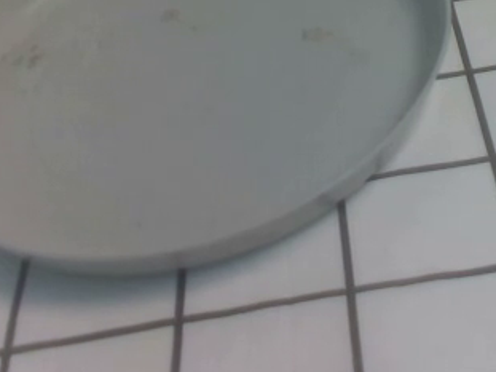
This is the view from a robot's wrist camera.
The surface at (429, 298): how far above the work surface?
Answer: approx. 0.000 metres
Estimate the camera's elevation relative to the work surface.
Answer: approx. 0.227 metres
